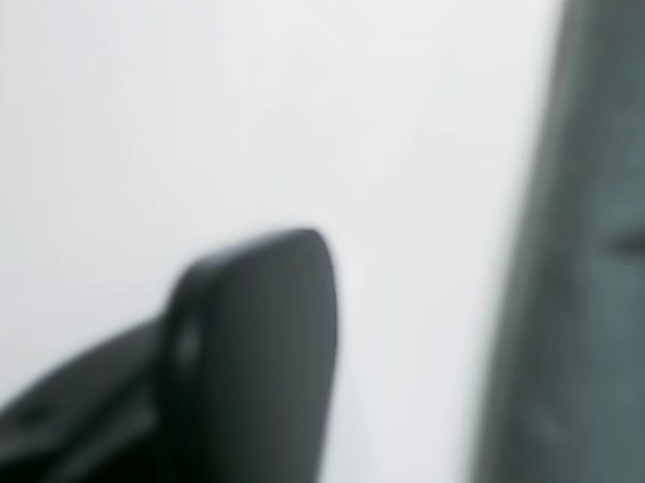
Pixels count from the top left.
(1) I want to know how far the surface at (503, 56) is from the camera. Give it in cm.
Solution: 11.7 cm
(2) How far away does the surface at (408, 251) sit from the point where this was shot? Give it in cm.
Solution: 12.2 cm
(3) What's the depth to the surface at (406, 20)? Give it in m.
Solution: 0.119 m
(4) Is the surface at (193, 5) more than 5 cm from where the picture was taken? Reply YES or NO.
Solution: YES
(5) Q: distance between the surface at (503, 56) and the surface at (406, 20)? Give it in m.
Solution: 0.013 m
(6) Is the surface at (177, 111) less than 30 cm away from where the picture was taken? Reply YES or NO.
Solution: YES
